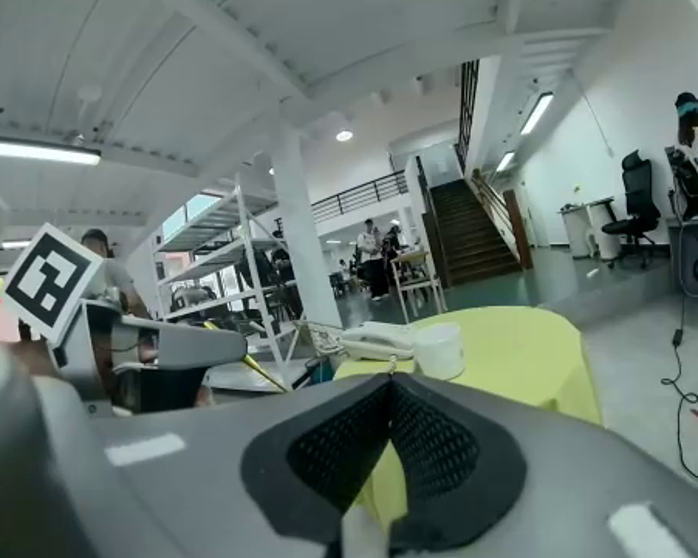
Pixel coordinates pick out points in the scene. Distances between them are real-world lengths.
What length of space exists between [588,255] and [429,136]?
5846 millimetres

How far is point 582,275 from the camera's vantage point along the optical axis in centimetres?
164.6

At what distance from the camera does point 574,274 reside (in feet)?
5.834

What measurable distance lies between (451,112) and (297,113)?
615.2 centimetres

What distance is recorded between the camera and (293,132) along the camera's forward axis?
2177 millimetres

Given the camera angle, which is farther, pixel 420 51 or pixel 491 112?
pixel 491 112

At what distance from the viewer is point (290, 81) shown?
1649 mm

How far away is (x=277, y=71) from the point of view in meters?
1.503

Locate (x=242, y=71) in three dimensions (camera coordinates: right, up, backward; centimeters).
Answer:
(-100.9, 174.5, -155.3)

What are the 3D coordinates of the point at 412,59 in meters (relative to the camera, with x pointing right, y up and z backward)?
(0.478, 1.931, -1.502)

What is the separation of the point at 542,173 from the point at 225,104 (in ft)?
15.845

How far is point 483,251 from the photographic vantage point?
11.630ft

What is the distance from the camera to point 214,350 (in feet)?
0.547

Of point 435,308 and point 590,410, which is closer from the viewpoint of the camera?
point 590,410

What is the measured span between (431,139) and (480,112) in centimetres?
406.5

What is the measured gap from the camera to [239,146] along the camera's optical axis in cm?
236.8

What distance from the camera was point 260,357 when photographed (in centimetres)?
276.7

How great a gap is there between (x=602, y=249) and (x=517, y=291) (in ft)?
4.110

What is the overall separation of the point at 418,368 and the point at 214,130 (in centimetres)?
303.6

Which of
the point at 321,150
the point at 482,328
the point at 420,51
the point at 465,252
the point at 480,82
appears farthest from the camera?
the point at 321,150

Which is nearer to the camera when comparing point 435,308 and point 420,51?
point 420,51

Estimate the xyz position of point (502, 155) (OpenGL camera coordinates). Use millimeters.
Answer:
(3124, 2587, -3805)

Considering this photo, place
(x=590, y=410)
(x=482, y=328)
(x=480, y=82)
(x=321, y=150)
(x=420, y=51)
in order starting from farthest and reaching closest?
(x=321, y=150) → (x=480, y=82) → (x=420, y=51) → (x=482, y=328) → (x=590, y=410)
